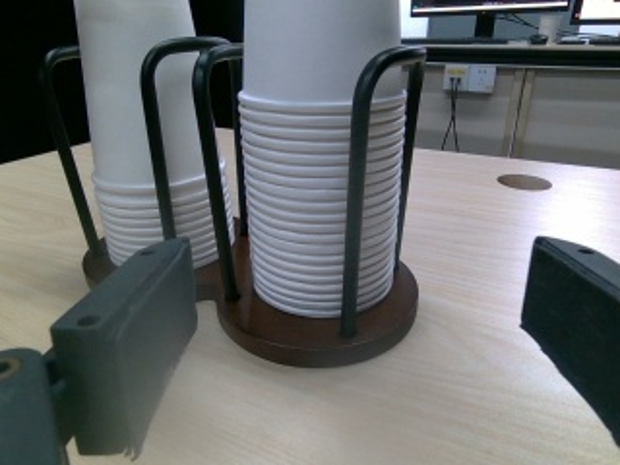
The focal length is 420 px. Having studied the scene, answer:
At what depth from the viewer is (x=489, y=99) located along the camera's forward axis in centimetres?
145.8

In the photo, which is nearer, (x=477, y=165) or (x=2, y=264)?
(x=2, y=264)

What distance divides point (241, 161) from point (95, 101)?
8.3 centimetres

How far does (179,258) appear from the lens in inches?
3.72

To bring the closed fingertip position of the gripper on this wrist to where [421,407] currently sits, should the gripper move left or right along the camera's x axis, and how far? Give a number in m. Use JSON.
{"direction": "right", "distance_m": 0.032}

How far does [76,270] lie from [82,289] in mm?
27

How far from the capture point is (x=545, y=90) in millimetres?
1363

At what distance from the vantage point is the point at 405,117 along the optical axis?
7.84 inches

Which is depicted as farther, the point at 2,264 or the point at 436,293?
the point at 2,264

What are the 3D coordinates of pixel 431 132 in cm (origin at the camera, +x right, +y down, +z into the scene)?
(46.6, -38.3, 159.9)

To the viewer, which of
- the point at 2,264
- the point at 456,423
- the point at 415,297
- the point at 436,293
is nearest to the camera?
the point at 456,423

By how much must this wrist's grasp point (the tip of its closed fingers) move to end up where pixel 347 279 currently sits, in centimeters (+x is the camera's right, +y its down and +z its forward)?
(0.3, 1.3, 6.2)

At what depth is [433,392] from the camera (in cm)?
17.1

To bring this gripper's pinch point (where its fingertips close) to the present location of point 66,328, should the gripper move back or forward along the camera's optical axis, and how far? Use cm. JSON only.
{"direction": "back", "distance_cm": 4.6}

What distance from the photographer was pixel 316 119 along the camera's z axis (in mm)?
158

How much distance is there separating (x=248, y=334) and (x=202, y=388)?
0.096 feet

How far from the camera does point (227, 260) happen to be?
0.669 feet

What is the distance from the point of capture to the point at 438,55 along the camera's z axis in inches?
57.42

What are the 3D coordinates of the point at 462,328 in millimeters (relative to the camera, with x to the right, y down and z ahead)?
(76, 48, 207)

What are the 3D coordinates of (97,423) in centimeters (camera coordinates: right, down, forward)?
(-3.5, 3.2, 7.1)

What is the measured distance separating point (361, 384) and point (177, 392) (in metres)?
0.076

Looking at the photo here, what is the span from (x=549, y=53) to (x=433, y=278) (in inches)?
53.16

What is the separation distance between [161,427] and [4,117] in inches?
35.20

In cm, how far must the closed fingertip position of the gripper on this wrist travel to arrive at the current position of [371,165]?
7.0

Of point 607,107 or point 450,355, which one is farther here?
point 607,107

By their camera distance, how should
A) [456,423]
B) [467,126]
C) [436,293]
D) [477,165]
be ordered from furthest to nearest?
[467,126]
[477,165]
[436,293]
[456,423]

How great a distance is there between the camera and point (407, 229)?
0.310 m
